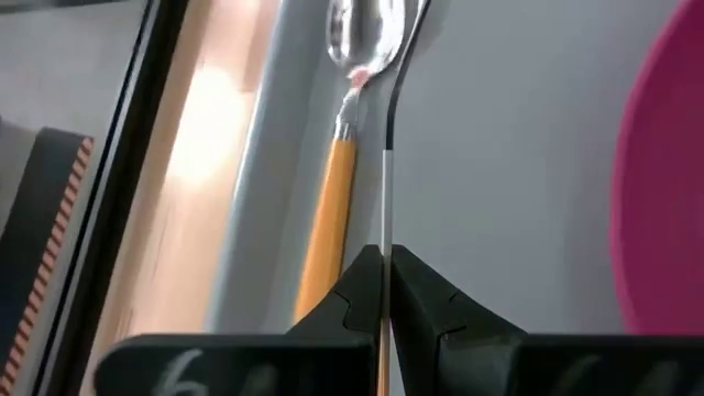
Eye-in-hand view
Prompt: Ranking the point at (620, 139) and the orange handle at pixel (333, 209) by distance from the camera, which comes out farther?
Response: The orange handle at pixel (333, 209)

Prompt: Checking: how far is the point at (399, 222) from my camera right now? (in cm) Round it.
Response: 15 cm

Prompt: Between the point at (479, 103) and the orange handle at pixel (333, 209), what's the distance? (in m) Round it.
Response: 0.08 m

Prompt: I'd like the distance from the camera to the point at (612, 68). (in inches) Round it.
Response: 5 in

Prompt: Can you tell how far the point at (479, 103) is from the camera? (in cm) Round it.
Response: 15 cm

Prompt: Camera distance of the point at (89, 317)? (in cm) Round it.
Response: 22 cm

